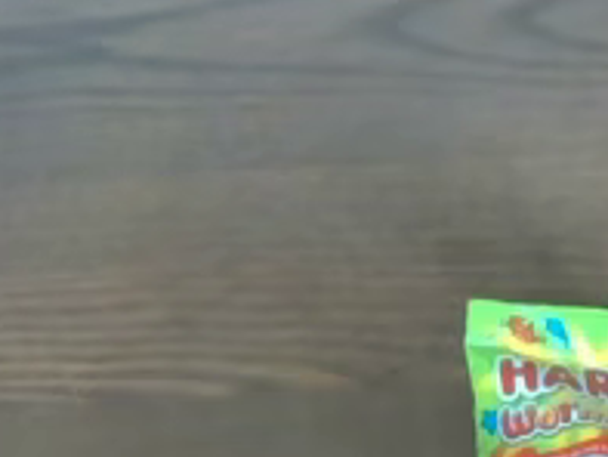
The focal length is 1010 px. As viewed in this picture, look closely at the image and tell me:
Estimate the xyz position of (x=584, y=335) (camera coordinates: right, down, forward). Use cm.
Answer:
(13.2, 5.0, 45.8)

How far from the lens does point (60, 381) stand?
53.6 cm

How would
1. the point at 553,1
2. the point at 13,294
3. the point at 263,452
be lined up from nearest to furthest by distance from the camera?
1. the point at 263,452
2. the point at 13,294
3. the point at 553,1

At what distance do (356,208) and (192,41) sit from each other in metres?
0.172

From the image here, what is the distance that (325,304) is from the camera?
1.741 ft

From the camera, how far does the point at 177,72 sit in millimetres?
650

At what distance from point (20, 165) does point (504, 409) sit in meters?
0.332

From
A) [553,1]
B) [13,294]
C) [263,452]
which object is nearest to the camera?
[263,452]

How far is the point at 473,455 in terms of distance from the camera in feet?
1.521

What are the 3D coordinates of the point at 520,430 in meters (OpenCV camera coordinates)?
(0.097, 0.091, 0.439)

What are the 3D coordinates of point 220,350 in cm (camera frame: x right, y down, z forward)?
(-4.1, 6.3, 52.8)

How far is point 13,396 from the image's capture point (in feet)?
1.762

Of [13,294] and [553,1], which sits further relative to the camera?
[553,1]

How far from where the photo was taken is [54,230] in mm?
596

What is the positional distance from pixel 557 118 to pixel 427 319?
14.9 centimetres

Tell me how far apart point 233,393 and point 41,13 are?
1.037ft

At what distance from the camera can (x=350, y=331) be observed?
1.698ft

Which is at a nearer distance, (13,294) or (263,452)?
(263,452)

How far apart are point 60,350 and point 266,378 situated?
0.368 ft

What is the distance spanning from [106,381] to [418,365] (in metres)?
0.158

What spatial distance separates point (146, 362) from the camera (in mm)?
532

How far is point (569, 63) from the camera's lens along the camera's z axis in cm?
59.3
